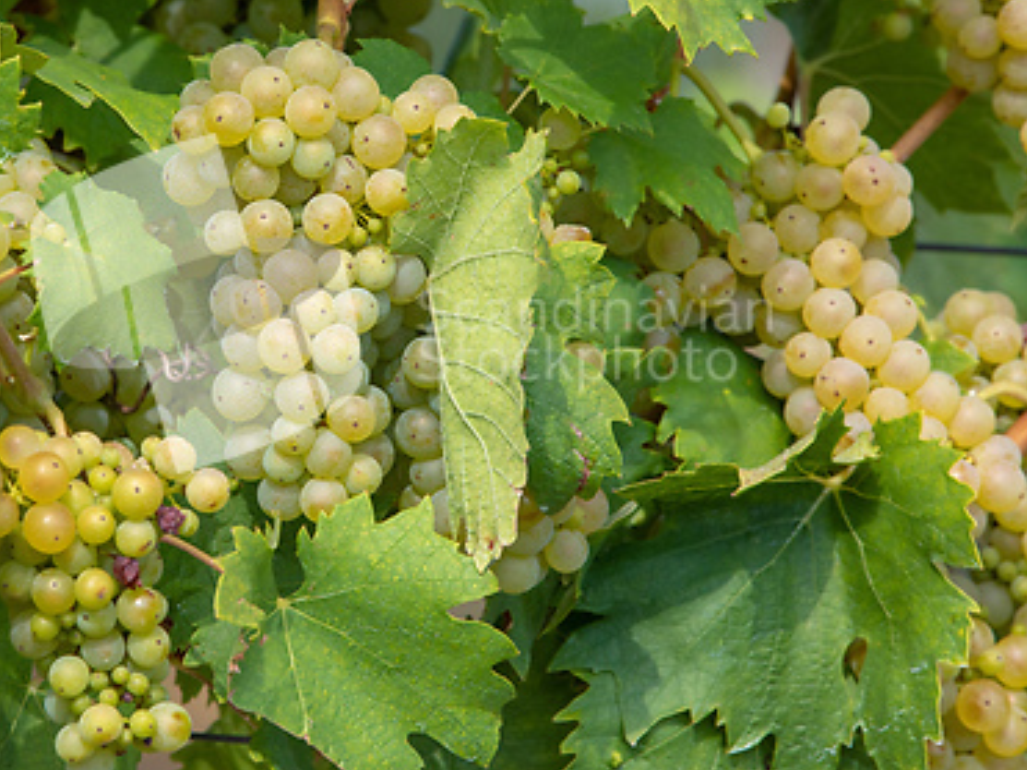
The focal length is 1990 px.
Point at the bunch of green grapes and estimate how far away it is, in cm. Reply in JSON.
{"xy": [314, 270], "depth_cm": 60.1}
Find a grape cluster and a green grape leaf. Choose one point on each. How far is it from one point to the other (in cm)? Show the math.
Grape cluster: at (17, 497), depth: about 58.3 cm
Green grape leaf: at (474, 325), depth: about 59.6 cm
Offset in the image plane: about 14.4 cm
Depth offset = 59.6 - 58.3 = 1.3 cm
Total distance = sqrt(offset in the image plane^2 + depth offset^2) = sqrt(14.4^2 + 1.3^2) = 14.5 cm
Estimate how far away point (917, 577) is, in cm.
68.1
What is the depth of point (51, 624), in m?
0.586
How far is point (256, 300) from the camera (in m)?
0.596
